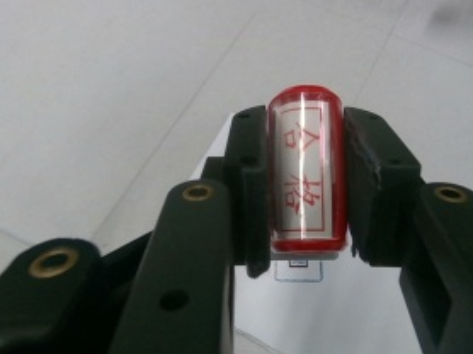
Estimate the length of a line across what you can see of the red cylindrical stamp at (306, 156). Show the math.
Actual span ≈ 4.8 cm
Edge pixels: (304, 85), (309, 252)
Span in pixels = √((309 - 304)² + (252 - 85)²) = 167 px
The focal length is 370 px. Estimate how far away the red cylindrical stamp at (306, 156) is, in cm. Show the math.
Depth = focal length × actual span / span in pixels = 370 × 4.8 / 167 = 10.6 cm
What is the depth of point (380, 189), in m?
0.083
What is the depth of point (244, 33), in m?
0.252
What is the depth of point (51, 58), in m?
0.242
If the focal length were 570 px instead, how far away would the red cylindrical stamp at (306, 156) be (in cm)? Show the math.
Depth = focal length × actual span / span in pixels = 570 × 4.8 / 167 = 16.4 cm
